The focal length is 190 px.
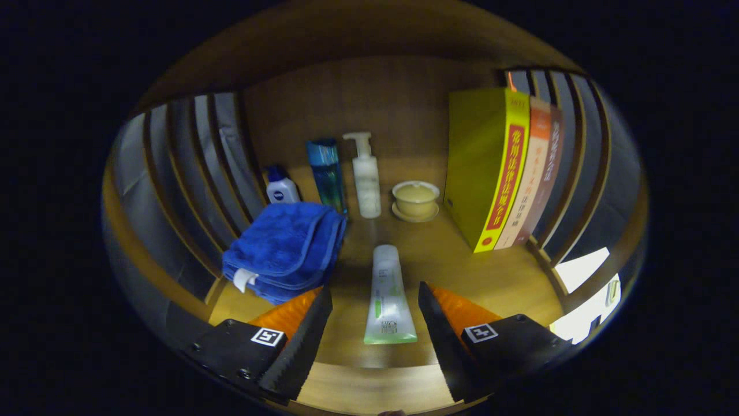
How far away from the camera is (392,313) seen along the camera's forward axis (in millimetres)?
180

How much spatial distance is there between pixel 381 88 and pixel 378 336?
1.356ft

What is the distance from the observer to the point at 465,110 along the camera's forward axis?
214 millimetres

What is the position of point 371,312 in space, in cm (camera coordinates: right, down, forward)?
(-0.4, 12.6, 18.9)

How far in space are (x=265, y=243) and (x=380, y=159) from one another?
262 millimetres

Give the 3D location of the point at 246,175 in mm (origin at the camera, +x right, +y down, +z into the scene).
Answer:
(-259, -93, 309)

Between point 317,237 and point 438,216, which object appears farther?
point 438,216

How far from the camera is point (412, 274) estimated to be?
0.256m

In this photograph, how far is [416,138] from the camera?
1.035 feet

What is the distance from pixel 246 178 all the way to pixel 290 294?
0.912 ft

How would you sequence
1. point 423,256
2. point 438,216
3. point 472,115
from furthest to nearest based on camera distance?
1. point 438,216
2. point 423,256
3. point 472,115

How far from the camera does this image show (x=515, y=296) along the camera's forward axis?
0.187 meters

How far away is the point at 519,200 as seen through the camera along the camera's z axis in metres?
0.200

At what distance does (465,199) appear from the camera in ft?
0.951

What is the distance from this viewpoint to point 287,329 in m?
0.077

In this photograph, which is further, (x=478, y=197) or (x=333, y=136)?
(x=333, y=136)

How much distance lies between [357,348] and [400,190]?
305 millimetres

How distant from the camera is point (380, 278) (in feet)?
0.737

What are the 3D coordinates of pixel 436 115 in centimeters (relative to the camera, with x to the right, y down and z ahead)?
(11.2, -20.8, 28.3)

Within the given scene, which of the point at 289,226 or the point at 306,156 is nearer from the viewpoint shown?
the point at 289,226

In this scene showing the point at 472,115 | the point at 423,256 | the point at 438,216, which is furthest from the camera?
the point at 438,216

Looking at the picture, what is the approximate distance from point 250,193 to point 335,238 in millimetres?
219

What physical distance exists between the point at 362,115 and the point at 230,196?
0.289m
